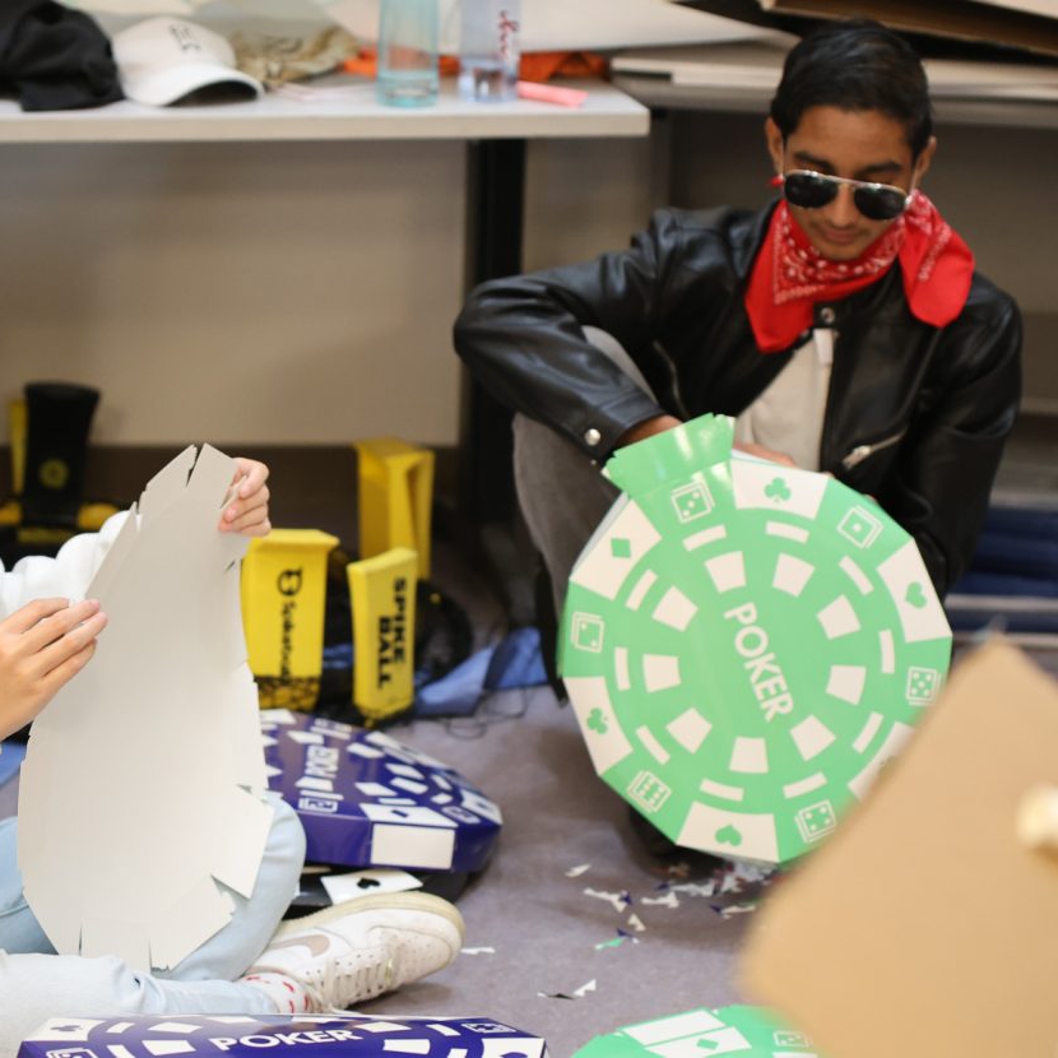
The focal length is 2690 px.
> What's the physical length of the white cardboard cutout at [151, 743]? I need it in m.
0.6 meters
> What's the distance from my viewpoint to the white sneaker at [363, 947]?
[a] 5.4 meters [b] 3.0 meters [c] 9.7 meters [d] 1.7 meters
b
> Which is nearer to us in this shot, the white cap at [173, 60] or the green poker chip prop at [745, 643]?
[a] the white cap [b] the green poker chip prop
b
